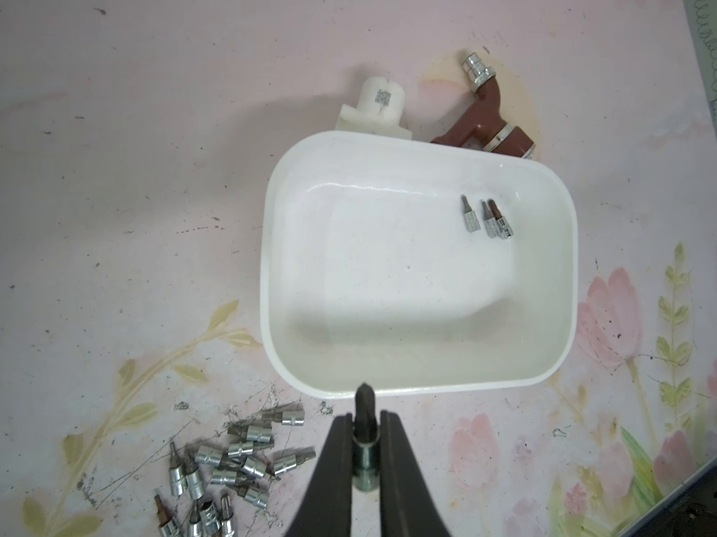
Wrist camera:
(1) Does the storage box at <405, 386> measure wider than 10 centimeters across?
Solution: Yes
